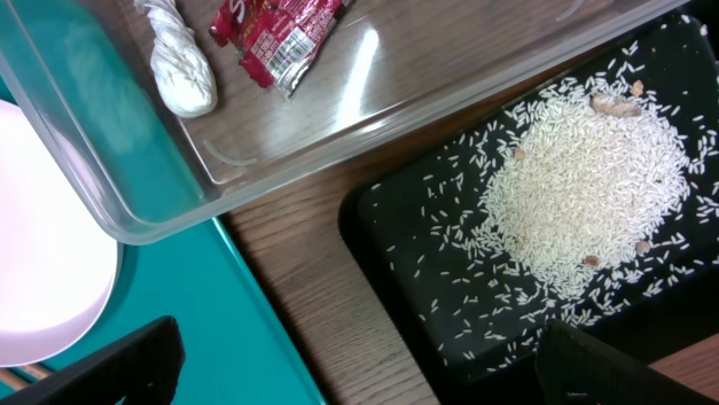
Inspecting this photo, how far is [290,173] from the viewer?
16.4 centimetres

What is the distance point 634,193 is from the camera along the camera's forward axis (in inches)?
9.85

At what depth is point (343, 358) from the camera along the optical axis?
28.1cm

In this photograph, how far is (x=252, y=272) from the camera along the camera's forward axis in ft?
0.883

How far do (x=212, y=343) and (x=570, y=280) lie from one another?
0.868ft

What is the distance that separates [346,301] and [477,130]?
0.151 meters

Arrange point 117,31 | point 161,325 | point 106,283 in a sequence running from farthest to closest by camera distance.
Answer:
point 106,283 → point 117,31 → point 161,325

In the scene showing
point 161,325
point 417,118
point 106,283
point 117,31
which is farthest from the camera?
point 106,283

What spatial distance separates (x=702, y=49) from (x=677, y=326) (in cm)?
17.9

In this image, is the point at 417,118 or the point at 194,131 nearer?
the point at 417,118

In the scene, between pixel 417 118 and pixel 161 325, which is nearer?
pixel 161 325

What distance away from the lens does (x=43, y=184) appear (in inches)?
10.07

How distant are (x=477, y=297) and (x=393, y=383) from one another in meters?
0.093

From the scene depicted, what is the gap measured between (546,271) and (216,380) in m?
0.257

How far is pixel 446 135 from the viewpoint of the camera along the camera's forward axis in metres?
0.250

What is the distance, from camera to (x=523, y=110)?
244mm

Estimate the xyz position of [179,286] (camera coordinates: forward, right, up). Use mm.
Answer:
(269, -131, -61)

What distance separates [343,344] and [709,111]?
295 mm

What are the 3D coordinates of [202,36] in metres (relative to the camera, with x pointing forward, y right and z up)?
(0.240, -0.102, 0.108)

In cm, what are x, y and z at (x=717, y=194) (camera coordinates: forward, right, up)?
(25.2, 24.3, 0.5)

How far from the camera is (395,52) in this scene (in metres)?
0.242

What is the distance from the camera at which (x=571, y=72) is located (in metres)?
0.239

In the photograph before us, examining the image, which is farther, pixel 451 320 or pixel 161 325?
pixel 451 320
